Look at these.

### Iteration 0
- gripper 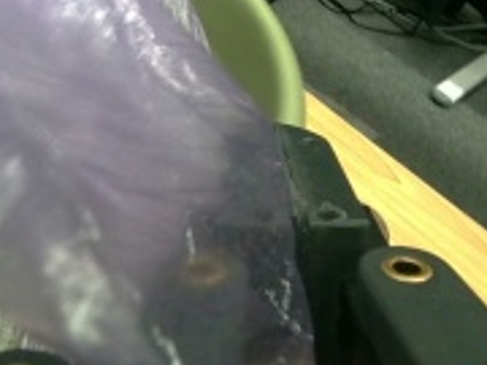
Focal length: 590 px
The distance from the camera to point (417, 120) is 1591 mm.

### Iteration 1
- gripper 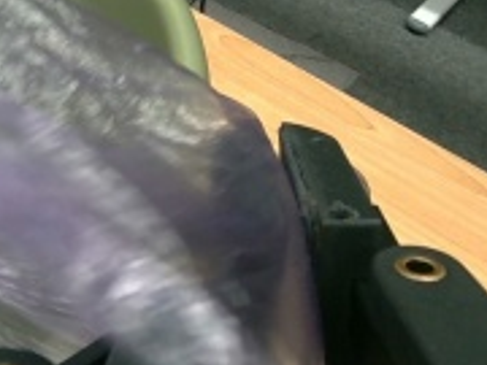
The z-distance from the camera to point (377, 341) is 71 mm.
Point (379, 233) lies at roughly 78 mm from the camera.
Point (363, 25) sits 1582 mm from the camera.
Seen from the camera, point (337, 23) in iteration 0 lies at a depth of 1794 mm.
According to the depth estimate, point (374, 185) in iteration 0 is 448 mm from the camera.
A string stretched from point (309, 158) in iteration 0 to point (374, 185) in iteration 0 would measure 366 mm.
